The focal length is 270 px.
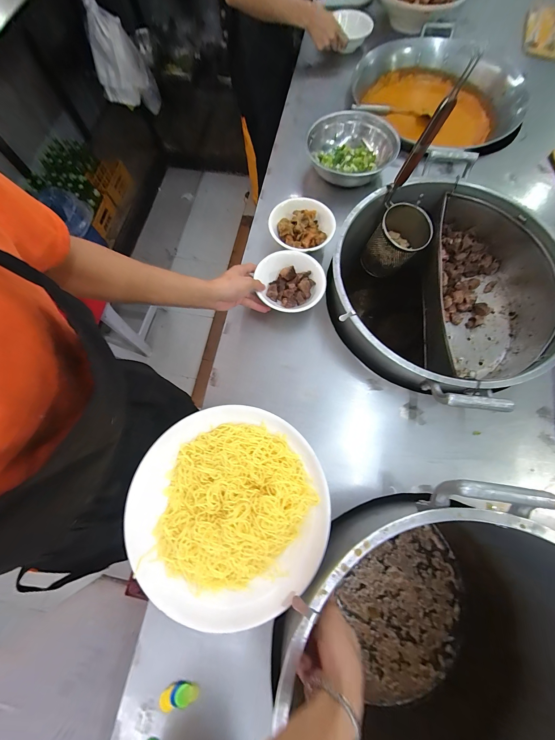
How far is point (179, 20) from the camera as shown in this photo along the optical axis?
1.55 m

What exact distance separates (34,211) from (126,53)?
1.89 m

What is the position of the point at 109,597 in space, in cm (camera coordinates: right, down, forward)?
(-66.8, 90.2, 107.1)

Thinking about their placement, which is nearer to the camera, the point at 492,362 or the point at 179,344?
the point at 492,362

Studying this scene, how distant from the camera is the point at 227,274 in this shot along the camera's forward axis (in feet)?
1.57

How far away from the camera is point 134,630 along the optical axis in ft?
3.03

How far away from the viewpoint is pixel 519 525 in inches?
13.23

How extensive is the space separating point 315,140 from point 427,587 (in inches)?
44.39

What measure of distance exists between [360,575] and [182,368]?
124.5cm

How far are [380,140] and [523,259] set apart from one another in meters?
0.46

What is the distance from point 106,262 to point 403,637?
961 mm

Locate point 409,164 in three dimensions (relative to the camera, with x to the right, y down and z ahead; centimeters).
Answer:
(24.4, -38.2, 50.0)

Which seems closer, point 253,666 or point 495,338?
point 253,666

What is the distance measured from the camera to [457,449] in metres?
0.48

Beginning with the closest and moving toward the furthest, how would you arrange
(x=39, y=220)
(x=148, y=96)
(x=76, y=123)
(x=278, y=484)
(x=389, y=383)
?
(x=39, y=220), (x=278, y=484), (x=389, y=383), (x=148, y=96), (x=76, y=123)

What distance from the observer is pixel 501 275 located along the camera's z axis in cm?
65.6

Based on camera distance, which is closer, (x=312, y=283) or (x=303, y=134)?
(x=312, y=283)

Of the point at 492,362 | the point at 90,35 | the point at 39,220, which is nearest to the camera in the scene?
the point at 39,220

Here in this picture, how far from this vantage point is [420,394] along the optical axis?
20.24 inches

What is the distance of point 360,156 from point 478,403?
674mm

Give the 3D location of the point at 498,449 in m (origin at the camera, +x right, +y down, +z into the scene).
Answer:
(0.392, 0.140, 0.479)

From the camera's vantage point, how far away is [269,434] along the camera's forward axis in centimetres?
43.0

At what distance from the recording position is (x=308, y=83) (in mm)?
884
